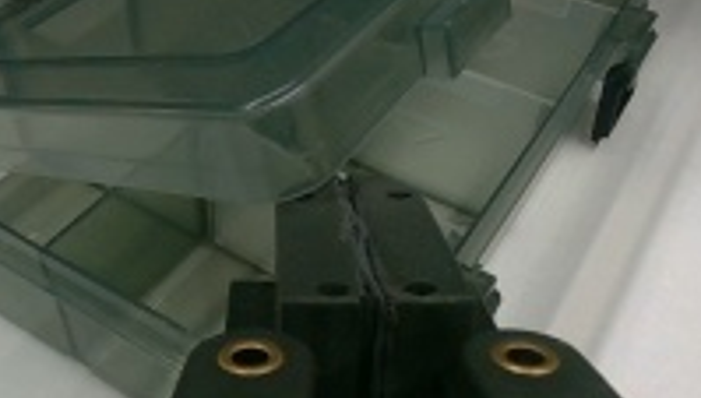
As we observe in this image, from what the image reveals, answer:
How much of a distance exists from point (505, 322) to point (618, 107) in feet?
0.282

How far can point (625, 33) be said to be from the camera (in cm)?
21.4

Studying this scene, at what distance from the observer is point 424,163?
0.209 metres

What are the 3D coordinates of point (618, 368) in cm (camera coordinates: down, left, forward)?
(3.9, -6.1, 17.9)

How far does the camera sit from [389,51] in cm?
10.7

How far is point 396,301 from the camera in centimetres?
8.1

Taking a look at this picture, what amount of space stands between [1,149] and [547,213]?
143mm

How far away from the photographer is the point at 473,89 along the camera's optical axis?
0.619 ft

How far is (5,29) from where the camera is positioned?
0.186 meters

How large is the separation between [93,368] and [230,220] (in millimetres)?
49

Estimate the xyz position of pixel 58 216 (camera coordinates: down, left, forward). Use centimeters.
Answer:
(0.5, 7.5, 19.2)

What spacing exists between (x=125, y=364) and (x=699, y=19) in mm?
248

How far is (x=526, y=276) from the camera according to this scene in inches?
7.77

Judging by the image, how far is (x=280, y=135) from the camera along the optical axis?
0.304 ft

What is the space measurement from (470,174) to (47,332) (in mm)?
111

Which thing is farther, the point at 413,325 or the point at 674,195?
the point at 674,195

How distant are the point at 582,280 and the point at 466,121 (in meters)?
0.050

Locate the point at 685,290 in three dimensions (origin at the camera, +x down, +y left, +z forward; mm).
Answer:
(24, -84, 198)

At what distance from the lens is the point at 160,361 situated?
135 millimetres
